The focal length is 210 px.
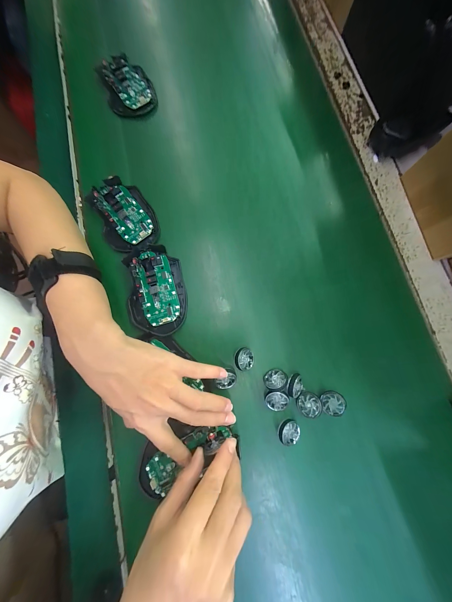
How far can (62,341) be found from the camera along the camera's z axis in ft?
0.611

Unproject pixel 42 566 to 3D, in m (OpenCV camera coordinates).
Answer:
(-0.523, 0.759, 0.592)

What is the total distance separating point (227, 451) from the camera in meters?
0.198

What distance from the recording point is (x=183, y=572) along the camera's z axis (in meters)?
0.138

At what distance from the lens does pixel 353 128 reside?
1.067 feet

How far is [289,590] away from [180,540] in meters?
0.171

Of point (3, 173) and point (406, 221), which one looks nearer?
point (3, 173)

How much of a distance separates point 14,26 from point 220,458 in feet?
3.876

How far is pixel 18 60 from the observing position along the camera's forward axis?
0.687m

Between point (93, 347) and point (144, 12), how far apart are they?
1045mm

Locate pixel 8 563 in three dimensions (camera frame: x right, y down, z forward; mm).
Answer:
(-621, 750, 592)

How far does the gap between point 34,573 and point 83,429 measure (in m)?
0.768

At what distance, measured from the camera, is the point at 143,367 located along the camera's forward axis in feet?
0.628

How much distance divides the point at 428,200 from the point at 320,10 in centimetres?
46.0

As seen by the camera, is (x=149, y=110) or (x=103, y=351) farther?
(x=149, y=110)

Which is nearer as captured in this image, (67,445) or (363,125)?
(67,445)

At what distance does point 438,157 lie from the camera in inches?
9.92

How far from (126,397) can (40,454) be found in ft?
0.307

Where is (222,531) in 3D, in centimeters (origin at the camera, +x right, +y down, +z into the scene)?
(-0.2, 17.7, 15.9)

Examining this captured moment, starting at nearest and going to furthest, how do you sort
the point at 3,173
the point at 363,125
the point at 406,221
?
1. the point at 3,173
2. the point at 406,221
3. the point at 363,125

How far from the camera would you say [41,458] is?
186 mm

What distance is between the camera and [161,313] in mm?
261

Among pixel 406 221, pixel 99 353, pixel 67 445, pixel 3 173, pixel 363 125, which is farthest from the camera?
pixel 363 125
